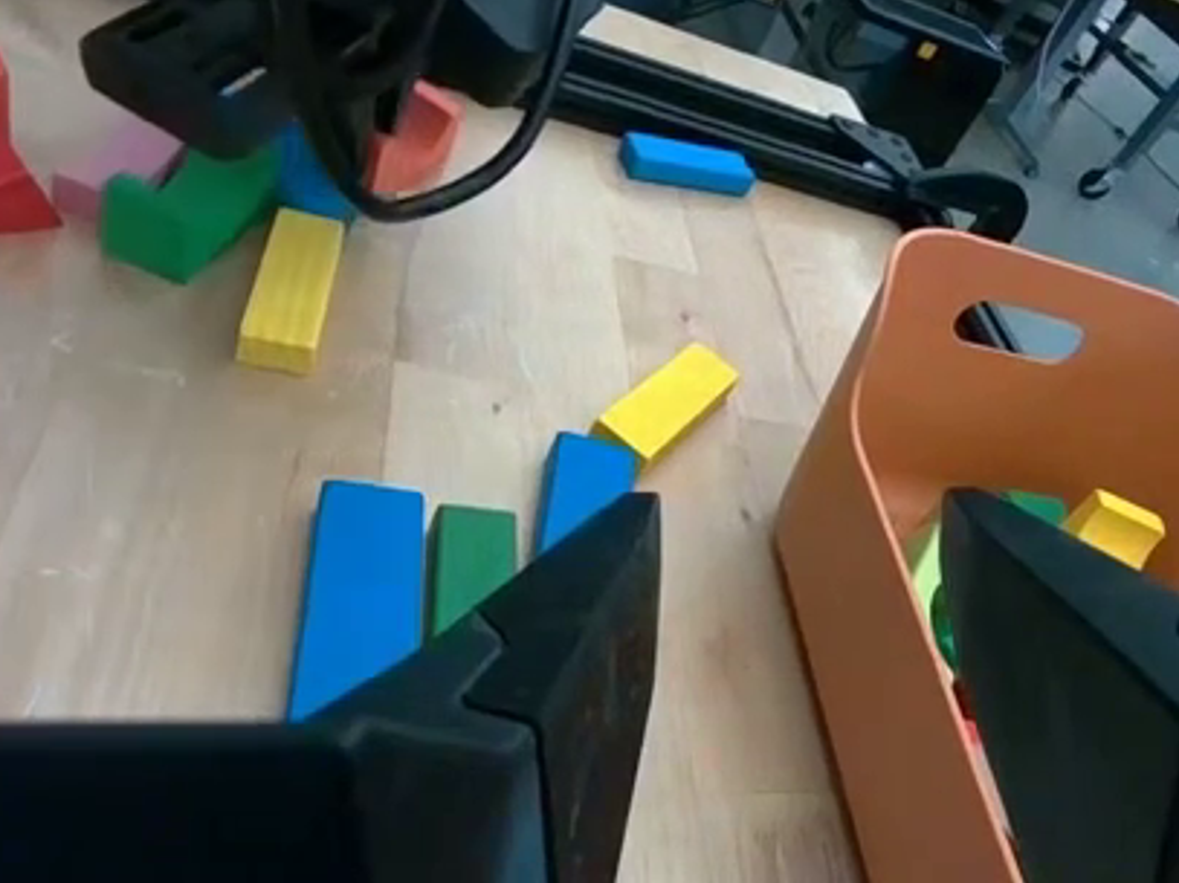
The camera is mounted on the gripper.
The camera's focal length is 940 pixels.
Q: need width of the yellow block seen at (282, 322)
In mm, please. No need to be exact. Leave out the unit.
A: 23
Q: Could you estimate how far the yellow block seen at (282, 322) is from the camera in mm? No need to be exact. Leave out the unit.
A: 305
